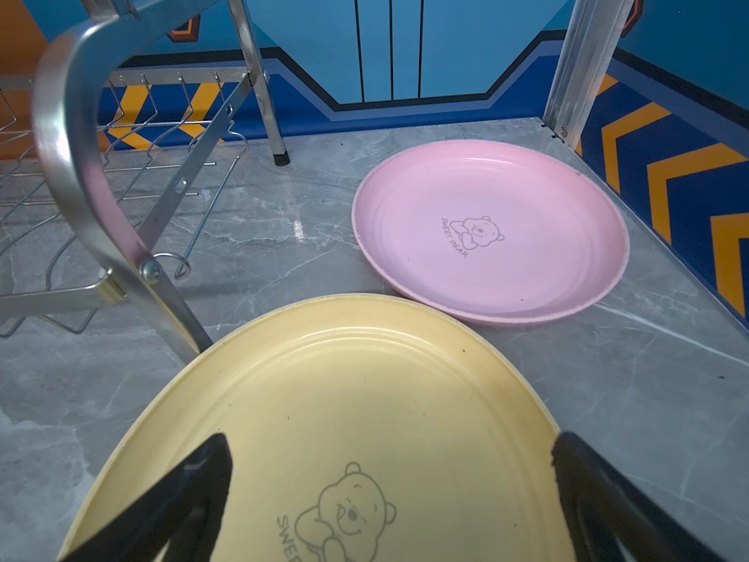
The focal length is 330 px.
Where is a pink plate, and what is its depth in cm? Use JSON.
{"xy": [491, 234], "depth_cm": 26.3}
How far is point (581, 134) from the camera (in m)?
0.43
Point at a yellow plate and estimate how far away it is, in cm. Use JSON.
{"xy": [340, 384], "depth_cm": 17.8}
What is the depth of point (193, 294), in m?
0.23
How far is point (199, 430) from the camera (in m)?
0.16
